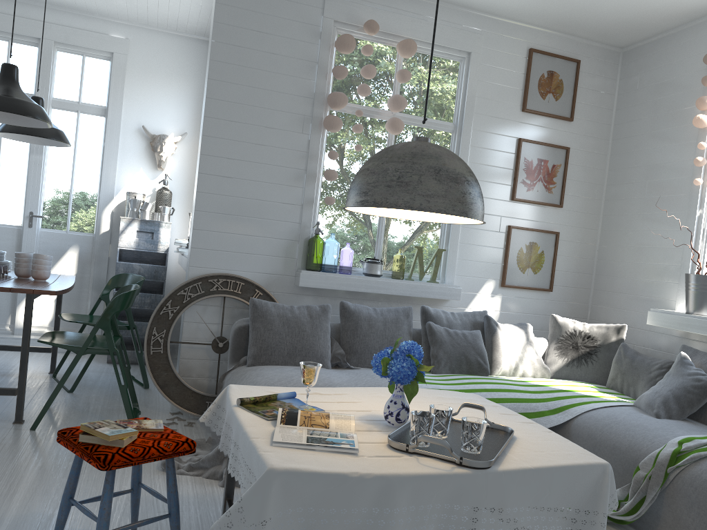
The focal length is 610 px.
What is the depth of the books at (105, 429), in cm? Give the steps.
Edges: (80, 425), (137, 433)
Physical size: about 23.0 cm
Size in the image = sqrt((137 - 80)^2 + (433 - 425)^2) = 58 px
Distance = focal length * physical size / size in the image = 610 * 23.0 / 58 = 241.9 cm
